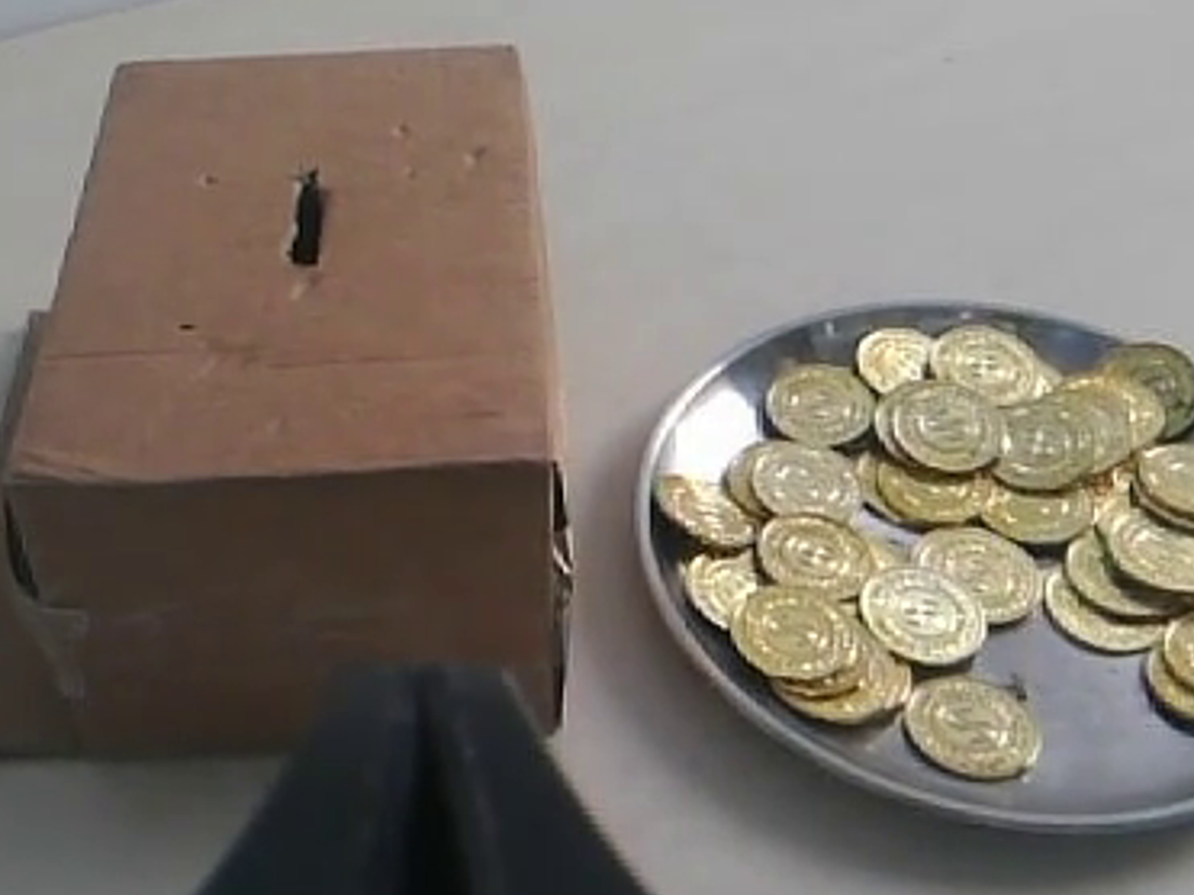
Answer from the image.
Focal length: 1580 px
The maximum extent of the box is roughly twenty-one centimetres.
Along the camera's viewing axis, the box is thirty-seven centimetres out.
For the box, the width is thirteen centimetres.
